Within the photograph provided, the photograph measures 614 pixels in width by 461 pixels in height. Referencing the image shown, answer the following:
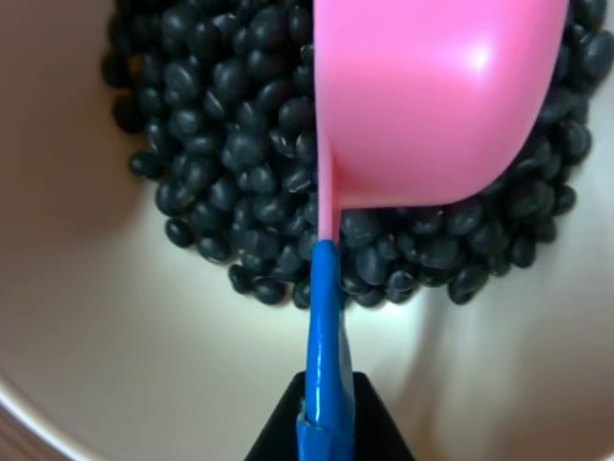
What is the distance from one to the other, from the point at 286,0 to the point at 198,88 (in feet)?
0.108

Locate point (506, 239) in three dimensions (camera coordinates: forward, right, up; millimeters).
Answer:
(120, 53, -2)

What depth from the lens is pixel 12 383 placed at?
9.8 centimetres

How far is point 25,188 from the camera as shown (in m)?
0.117

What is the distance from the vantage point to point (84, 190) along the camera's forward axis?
0.131 metres

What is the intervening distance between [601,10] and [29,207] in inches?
5.67

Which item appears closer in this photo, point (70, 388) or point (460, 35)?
point (460, 35)

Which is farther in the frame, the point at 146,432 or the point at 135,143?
the point at 135,143

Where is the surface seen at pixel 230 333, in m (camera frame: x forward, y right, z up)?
(0.139, -0.022, -0.030)

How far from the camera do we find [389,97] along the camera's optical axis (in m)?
0.079

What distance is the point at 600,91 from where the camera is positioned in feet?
0.367

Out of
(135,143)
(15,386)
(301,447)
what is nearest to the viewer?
(301,447)

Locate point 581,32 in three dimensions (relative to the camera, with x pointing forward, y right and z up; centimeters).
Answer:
(10.7, 6.6, 4.8)

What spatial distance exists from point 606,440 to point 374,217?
7.1 cm

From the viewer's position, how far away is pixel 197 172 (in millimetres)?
136

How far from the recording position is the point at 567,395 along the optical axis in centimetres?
9.6

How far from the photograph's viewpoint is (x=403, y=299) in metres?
0.144

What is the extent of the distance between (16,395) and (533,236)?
0.415 ft

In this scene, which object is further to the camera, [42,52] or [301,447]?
[42,52]

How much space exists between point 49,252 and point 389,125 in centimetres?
9.0

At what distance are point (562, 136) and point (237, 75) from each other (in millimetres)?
85

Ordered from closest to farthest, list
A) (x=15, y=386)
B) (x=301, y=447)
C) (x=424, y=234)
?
(x=301, y=447)
(x=15, y=386)
(x=424, y=234)

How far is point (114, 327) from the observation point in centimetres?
12.2
